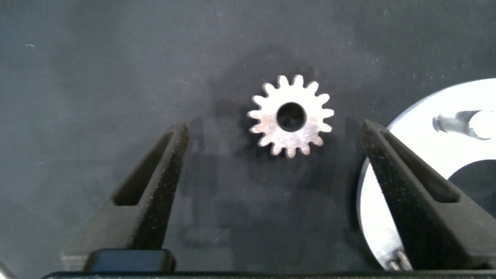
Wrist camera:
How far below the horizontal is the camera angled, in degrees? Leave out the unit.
78
